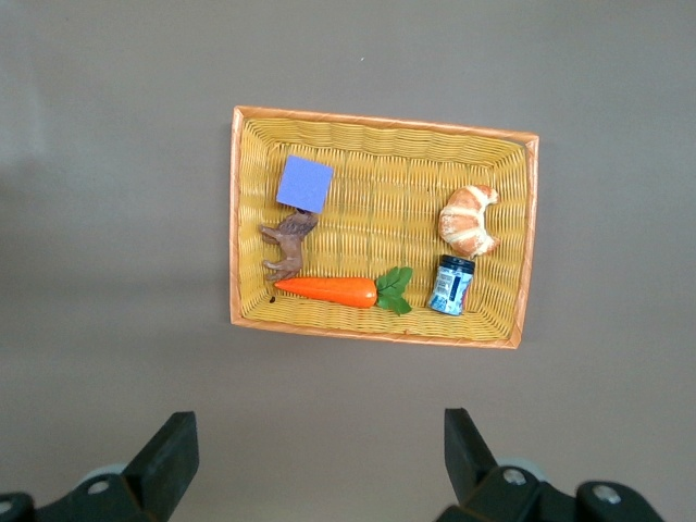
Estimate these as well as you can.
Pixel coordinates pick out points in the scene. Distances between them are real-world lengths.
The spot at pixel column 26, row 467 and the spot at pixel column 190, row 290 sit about 37.6 centimetres from each other.
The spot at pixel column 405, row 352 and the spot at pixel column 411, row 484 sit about 21.3 centimetres from each other.
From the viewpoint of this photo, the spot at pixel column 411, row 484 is 65.3 centimetres away.
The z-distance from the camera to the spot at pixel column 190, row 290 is 61.4 centimetres.
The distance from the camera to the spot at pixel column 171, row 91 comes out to 58.4 centimetres.
